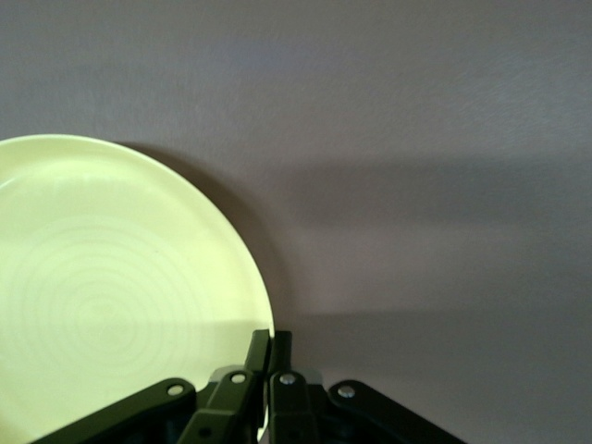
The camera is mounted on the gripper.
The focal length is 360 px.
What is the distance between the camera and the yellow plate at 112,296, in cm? 16.7
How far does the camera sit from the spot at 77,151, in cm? 15.1
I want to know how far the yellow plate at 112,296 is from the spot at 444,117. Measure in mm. 170
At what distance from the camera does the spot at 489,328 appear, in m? 0.167
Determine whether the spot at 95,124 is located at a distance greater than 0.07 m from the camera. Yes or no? Yes
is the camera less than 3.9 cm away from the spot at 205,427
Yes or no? No
